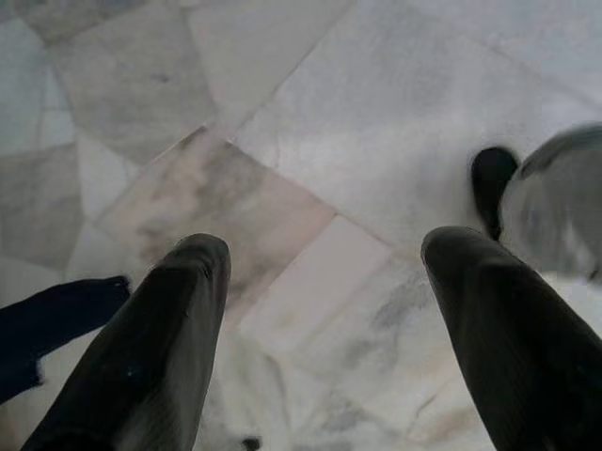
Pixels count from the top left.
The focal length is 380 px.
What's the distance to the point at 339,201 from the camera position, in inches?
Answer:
25.5 inches.
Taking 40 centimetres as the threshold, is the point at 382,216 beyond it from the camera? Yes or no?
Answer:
Yes.
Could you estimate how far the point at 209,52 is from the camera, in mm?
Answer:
671 millimetres.
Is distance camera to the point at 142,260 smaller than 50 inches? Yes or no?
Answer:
Yes.
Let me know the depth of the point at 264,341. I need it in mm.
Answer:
735 millimetres.
